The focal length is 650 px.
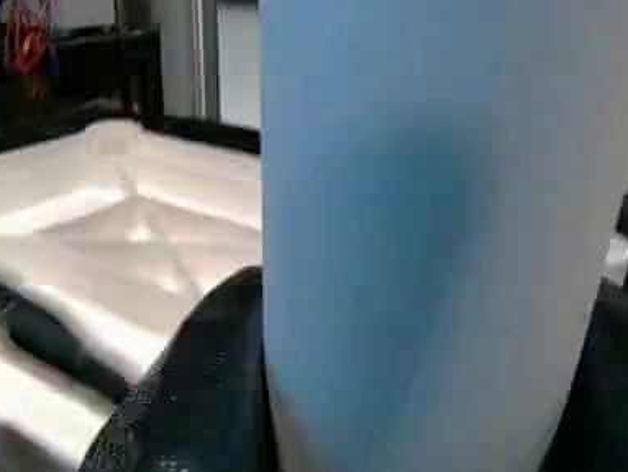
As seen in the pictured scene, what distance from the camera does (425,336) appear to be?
6.5 cm

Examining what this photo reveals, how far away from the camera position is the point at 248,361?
79mm

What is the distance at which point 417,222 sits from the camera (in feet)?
0.197

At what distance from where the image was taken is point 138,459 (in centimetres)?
6.3

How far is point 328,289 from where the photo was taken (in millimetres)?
67

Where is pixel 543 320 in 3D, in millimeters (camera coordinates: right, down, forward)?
(24, 9, 67)

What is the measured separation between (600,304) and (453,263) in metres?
0.036

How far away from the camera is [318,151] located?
0.204ft

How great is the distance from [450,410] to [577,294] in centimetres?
1.9

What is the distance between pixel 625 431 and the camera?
0.067 metres

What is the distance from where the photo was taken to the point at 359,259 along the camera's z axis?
0.209 ft

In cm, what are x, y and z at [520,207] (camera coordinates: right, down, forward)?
(1.9, -0.3, 5.9)

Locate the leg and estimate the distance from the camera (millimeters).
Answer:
(430, 200), 59 millimeters
